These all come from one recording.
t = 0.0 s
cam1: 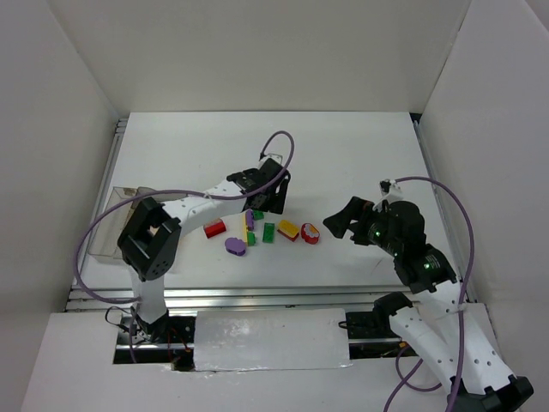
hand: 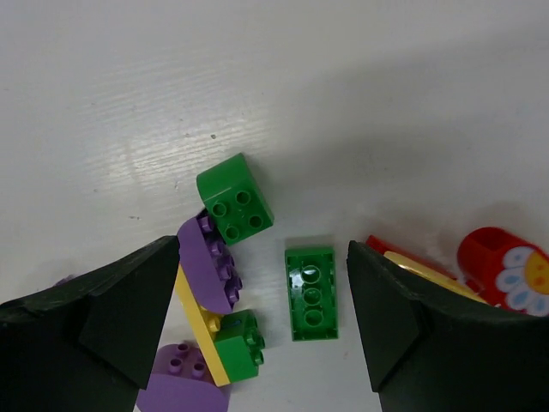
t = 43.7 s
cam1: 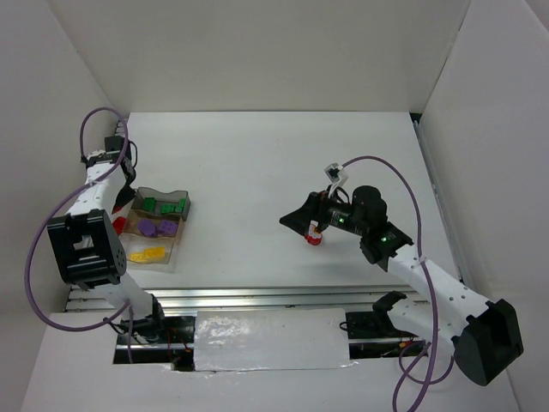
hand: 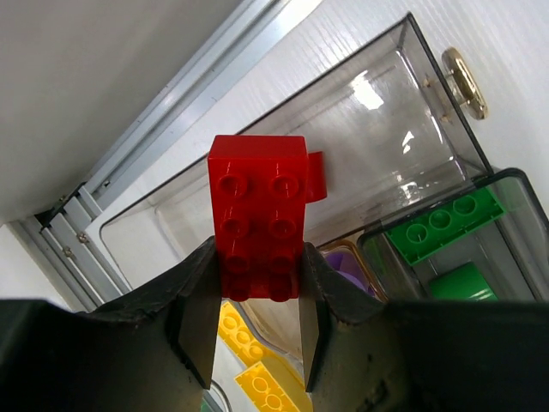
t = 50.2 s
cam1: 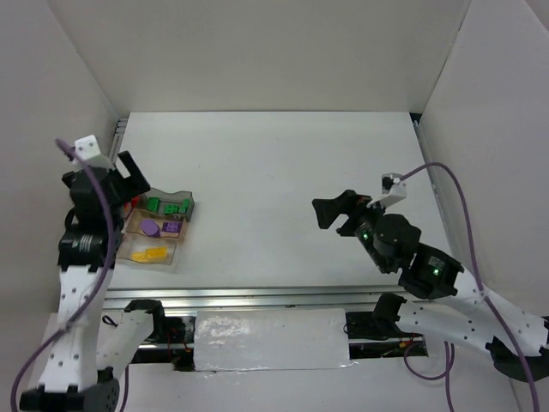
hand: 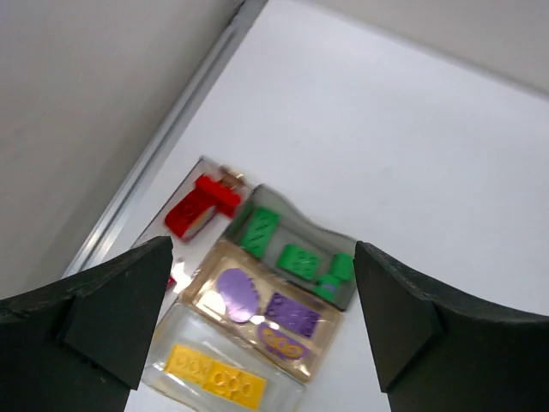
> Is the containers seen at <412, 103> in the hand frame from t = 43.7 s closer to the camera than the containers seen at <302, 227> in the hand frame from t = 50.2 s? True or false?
True.
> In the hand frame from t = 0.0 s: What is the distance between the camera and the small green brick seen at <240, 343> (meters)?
0.212
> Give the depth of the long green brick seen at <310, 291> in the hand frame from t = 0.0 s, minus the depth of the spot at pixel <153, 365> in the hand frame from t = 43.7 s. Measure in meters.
0.162
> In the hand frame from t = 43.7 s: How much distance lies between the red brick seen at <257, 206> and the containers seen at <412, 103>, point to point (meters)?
0.141
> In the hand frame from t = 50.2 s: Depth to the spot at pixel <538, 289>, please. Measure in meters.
0.454
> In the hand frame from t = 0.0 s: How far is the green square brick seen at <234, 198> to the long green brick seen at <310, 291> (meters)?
0.081
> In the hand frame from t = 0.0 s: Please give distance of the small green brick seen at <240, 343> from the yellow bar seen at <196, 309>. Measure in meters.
0.035
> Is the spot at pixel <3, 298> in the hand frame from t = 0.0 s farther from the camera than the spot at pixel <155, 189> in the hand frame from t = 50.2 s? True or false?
False.
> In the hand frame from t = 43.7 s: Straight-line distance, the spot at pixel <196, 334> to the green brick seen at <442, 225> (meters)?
0.171
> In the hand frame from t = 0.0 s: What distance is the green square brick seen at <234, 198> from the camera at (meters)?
0.201
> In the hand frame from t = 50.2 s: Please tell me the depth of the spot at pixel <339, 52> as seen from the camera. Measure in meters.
0.567
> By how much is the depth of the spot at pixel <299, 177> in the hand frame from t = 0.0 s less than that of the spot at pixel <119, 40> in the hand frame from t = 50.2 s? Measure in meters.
0.160
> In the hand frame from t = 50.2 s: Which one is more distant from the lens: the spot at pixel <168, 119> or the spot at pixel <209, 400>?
spot at pixel <168, 119>
